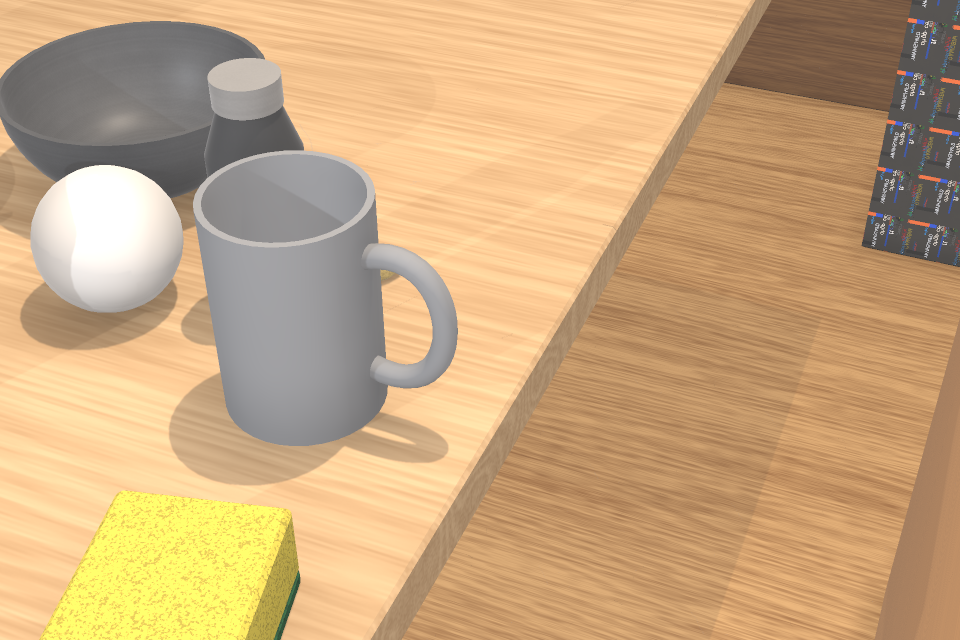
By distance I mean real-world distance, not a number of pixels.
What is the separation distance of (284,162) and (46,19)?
1.347 ft

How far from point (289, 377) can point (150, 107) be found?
0.285 metres

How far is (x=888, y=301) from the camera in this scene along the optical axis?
6.733ft

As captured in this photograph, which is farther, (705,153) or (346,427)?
(705,153)

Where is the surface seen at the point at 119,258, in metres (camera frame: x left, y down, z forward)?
(0.155, -0.027, 0.565)

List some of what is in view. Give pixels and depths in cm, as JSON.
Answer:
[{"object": "mug", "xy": [307, 296], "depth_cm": 48.9}, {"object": "bowl", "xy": [120, 100], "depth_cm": 72.9}]

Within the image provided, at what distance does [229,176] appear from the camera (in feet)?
1.702

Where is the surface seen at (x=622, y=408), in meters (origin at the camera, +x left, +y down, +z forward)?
(-0.202, 0.125, 1.857)

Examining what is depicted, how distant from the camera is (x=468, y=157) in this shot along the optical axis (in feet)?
2.343

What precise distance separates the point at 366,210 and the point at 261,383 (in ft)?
0.270

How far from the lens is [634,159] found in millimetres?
711

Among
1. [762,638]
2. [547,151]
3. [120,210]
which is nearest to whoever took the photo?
[120,210]

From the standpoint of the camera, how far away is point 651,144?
72.4 centimetres

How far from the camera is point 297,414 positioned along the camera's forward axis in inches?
20.59

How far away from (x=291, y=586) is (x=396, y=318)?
170mm

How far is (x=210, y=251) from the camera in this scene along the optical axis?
1.604ft

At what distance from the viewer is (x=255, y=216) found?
0.538 m
